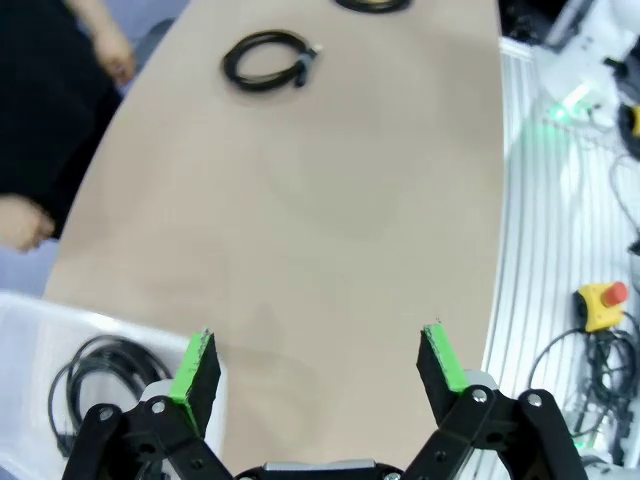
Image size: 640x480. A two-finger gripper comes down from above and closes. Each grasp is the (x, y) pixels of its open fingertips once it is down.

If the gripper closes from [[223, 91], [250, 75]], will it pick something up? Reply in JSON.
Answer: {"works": true}

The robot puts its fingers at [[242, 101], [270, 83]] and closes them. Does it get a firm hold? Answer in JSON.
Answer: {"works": false, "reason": "finger_hits_object"}

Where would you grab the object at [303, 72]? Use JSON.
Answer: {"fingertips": [[215, 75], [243, 68]]}

